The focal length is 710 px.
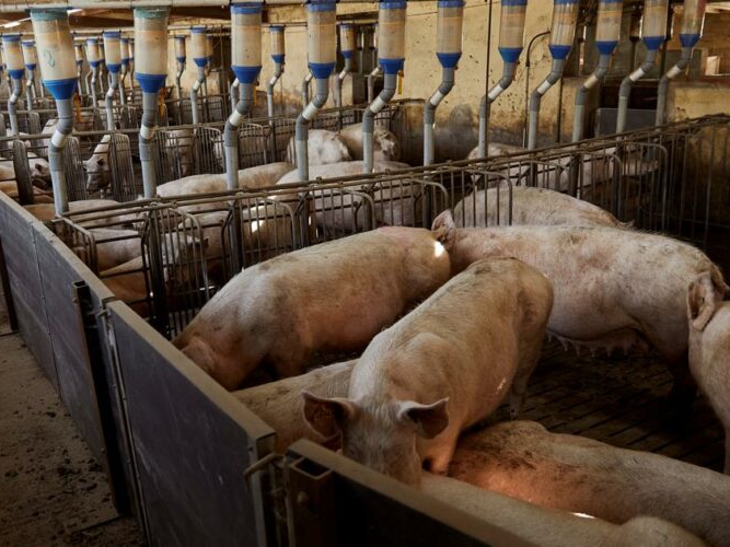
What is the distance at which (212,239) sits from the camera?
19.0 ft

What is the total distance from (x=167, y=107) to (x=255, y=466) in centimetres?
1812

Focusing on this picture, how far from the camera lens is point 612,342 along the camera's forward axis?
4.83m

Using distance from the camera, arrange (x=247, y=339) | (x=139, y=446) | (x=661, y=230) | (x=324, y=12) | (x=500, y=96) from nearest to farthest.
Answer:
(x=139, y=446), (x=247, y=339), (x=324, y=12), (x=661, y=230), (x=500, y=96)

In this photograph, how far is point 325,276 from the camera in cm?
447

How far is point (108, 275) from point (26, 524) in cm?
173

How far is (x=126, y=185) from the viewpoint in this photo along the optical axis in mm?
11019

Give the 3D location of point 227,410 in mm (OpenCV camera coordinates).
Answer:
(-362, 360, 1859)

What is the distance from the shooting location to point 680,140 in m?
8.24

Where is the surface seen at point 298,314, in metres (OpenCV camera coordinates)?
(-0.40, 0.25, 4.26)

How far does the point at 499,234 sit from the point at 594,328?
93 centimetres

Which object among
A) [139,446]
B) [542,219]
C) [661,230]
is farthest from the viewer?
[661,230]

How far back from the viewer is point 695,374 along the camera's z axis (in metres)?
3.86

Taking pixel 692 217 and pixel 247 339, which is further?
pixel 692 217

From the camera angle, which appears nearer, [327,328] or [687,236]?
[327,328]

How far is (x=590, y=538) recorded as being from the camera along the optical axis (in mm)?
2398

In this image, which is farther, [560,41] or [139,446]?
[560,41]

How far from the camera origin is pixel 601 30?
708 cm

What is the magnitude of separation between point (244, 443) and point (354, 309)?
2.77 m

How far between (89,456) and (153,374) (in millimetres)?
2166

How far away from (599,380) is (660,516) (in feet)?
7.20

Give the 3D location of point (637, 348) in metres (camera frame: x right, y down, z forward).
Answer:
(2.04, 0.56, 5.47)

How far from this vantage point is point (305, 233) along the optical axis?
558cm
